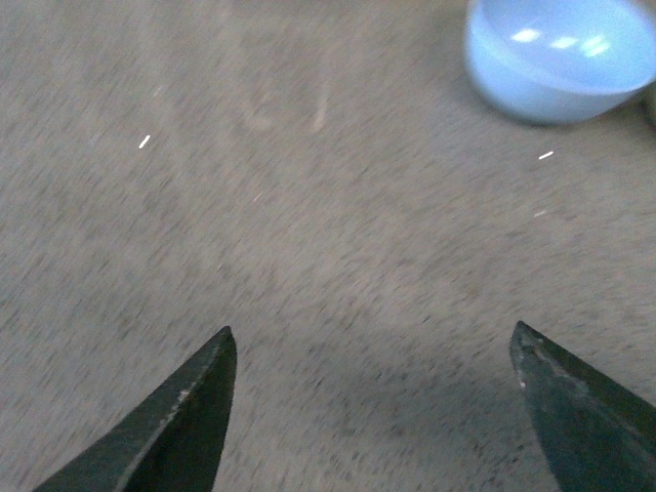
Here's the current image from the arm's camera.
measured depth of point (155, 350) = 8 in.
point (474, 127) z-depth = 12 in.
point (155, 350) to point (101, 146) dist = 6 in.
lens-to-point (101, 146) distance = 11 in.
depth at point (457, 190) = 11 in.
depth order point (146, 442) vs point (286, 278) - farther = Point (286, 278).
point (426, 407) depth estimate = 8 in.
